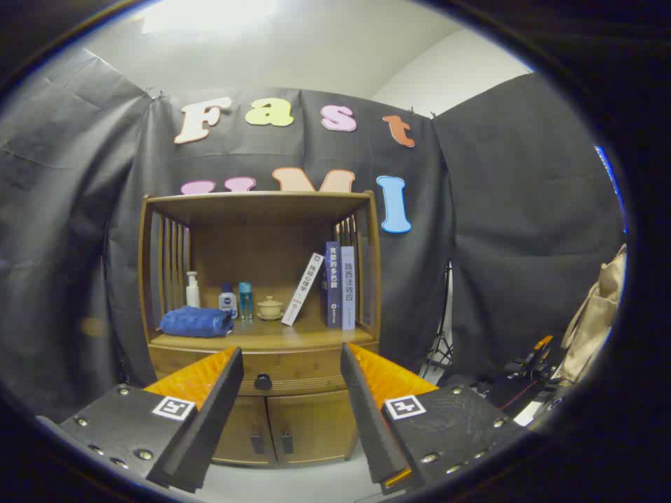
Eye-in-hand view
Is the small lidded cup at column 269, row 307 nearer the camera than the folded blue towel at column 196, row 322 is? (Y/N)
N

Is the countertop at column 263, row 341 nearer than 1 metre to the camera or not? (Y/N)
Y

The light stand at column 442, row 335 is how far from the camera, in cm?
117.0 centimetres

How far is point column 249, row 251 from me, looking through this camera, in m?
0.774 metres

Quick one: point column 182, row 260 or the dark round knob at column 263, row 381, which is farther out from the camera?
point column 182, row 260

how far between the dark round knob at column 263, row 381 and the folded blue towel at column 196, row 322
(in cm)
22.6 centimetres

